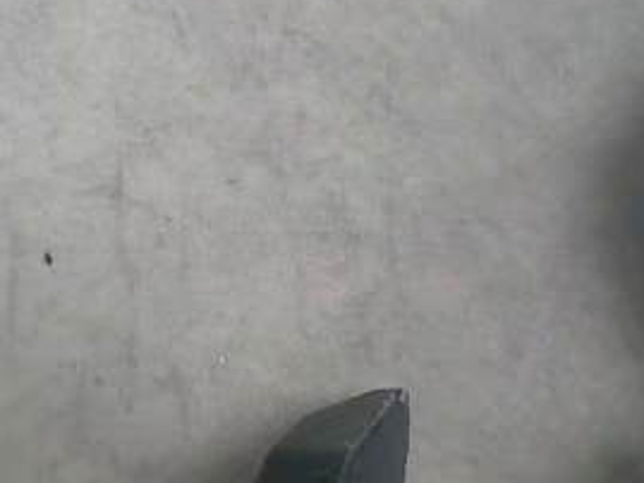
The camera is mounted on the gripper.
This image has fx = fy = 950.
Based on this photo, what's the distance between point (561, 400) and point (118, 355)?
Options: 0.018m | 0.044m | 0.028m | 0.069m
0.044m
how far away is point (575, 278) from the camera in this shot
Options: 0.068m | 0.107m
0.107m
From the camera, how far is point (561, 400)?
Options: 0.049m | 0.096m | 0.190m
0.096m
Please tell me the depth of point (190, 115) as seen from the camera.
Options: 0.113m | 0.184m
0.113m
Less than 0.051m from the camera: is that where point (118, 355) is?
Options: Yes | No
No
How far is point (242, 422) away from point (312, 257)?
Options: 0.012m | 0.050m | 0.006m | 0.024m
0.024m
